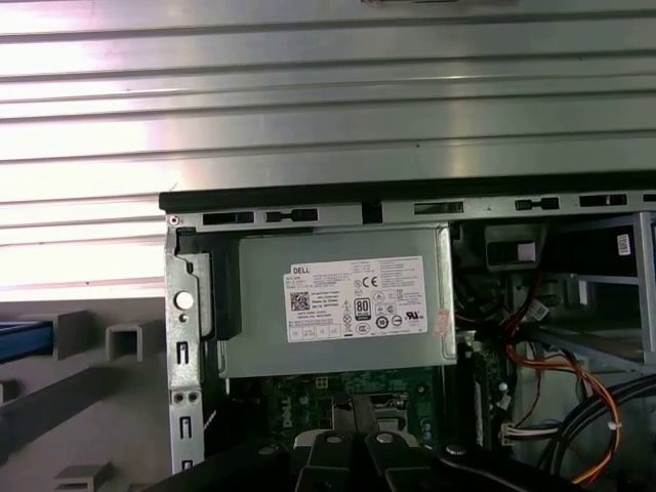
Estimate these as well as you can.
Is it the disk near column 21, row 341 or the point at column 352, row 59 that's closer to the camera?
The disk near column 21, row 341.
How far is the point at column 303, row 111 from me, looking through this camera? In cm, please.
38.6 cm.
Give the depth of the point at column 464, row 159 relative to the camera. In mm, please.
388 mm.
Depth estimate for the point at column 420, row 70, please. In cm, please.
39.0 cm.
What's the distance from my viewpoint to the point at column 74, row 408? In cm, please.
32.5 cm.
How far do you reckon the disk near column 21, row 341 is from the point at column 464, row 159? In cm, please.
40.2 cm.
